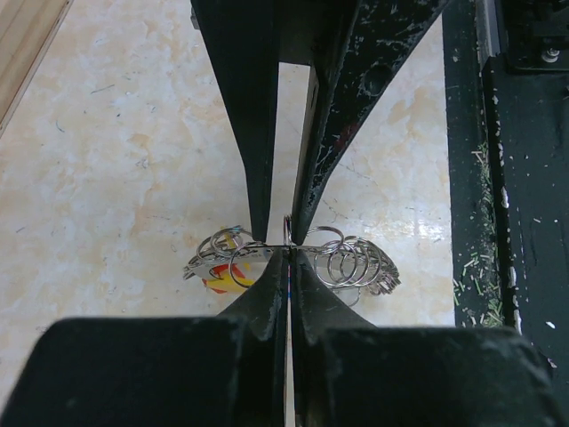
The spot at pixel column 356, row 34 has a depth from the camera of 82 millimeters.
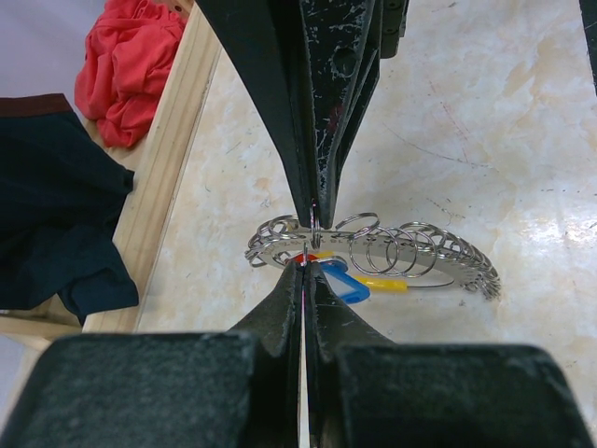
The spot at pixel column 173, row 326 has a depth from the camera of 375 millimeters.
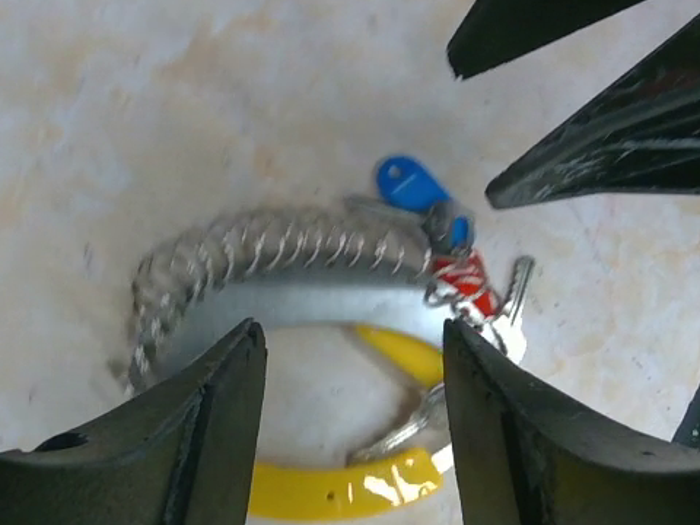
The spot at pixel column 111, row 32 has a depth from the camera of 211 millimeters.
